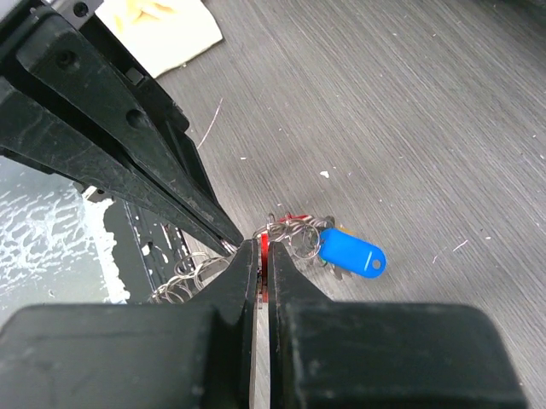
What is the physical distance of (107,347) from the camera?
32 mm

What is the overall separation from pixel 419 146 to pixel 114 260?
405 mm

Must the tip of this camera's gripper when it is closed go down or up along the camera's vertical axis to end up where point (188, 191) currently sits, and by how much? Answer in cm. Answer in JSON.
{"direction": "up", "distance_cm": 2.6}

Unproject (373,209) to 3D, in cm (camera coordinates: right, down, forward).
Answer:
(11.1, 0.1, 35.4)

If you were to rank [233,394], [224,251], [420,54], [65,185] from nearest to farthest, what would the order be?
[233,394] < [224,251] < [420,54] < [65,185]

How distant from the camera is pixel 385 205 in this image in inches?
13.80

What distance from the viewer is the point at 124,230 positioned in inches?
18.00

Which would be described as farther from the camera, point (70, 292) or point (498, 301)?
point (70, 292)

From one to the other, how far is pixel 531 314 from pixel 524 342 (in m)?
0.025

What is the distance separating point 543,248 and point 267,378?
29.1cm

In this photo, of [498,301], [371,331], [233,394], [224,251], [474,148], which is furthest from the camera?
[474,148]

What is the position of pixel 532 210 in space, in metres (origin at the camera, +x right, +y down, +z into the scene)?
(0.243, 0.002, 0.305)

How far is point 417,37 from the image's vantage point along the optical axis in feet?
1.242

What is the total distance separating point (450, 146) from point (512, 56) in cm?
11.1

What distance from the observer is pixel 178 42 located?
494 millimetres

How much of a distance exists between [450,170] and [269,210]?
0.645 feet

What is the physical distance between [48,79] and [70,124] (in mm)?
18

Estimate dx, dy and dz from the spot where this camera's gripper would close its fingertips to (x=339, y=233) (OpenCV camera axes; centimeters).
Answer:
(4.9, -0.1, 6.8)

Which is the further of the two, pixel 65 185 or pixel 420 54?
pixel 65 185

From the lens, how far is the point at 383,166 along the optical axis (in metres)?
0.360

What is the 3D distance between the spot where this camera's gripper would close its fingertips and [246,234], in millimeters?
249

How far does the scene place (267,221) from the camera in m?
0.389

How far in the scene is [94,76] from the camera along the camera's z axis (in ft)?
0.426

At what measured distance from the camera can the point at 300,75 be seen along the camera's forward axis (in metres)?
0.420

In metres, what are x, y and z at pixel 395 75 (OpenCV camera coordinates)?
(0.144, -0.151, 0.378)

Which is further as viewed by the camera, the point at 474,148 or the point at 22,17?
the point at 474,148

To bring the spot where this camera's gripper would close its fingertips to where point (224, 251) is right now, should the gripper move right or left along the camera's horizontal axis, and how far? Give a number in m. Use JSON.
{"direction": "left", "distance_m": 0.021}
